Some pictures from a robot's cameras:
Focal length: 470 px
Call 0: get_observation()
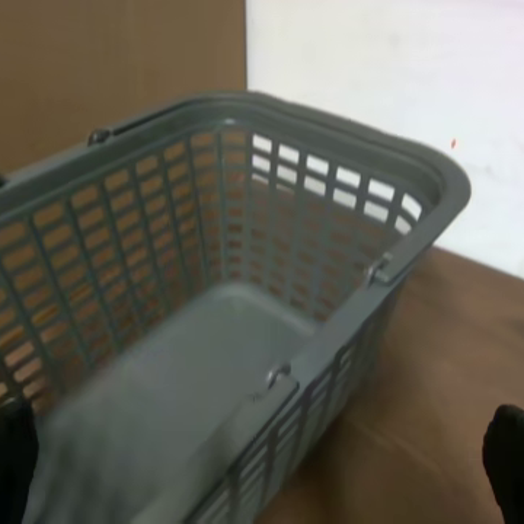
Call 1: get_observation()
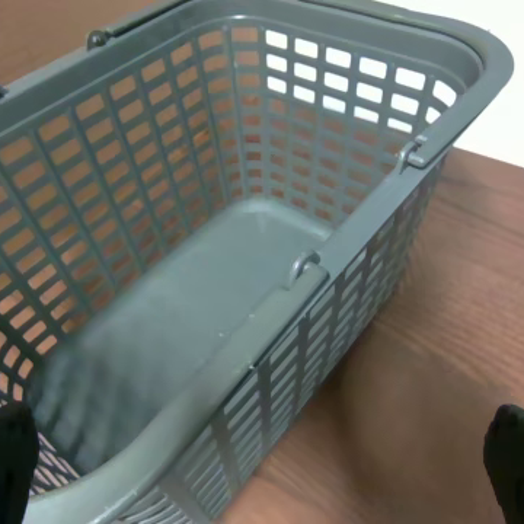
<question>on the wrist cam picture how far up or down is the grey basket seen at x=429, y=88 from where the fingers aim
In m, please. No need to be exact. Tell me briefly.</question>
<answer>0.03 m up relative to the gripper axis.</answer>
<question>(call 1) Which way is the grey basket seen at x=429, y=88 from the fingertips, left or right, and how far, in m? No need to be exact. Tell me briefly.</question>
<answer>0.14 m to the right or so.</answer>
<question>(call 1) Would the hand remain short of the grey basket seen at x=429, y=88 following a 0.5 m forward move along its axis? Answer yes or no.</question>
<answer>No</answer>
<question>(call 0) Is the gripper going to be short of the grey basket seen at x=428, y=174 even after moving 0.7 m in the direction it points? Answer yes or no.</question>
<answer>No</answer>
